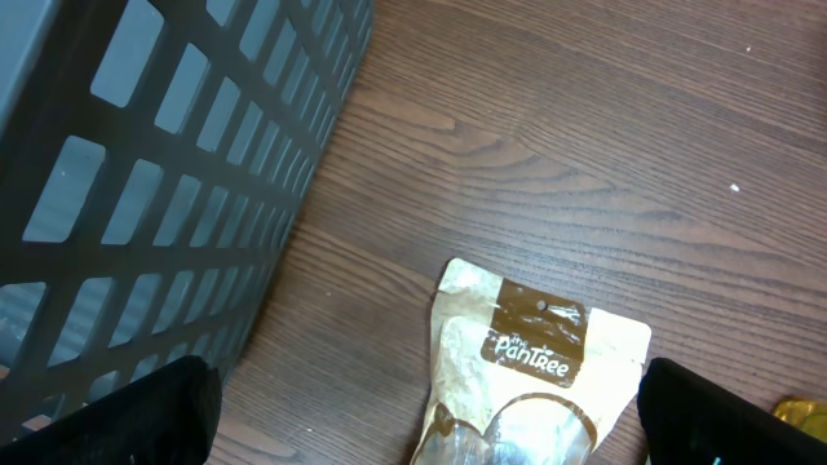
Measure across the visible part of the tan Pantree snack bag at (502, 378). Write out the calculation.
Physical size ≈ 14.3 cm
Endpoints: (430, 360), (623, 408)
Size in the image = sqrt((623 - 430)^2 + (408 - 360)^2) = 199 px
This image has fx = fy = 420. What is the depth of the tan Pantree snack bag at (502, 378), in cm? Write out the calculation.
Depth = focal length * physical size / size in the image = 420 * 14.3 / 199 = 30.2 cm
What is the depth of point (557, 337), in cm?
30.4
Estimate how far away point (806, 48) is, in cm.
32.3
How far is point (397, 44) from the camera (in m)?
0.339
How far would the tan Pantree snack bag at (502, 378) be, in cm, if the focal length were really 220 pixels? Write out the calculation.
Depth = focal length * physical size / size in the image = 220 * 14.3 / 199 = 15.8 cm
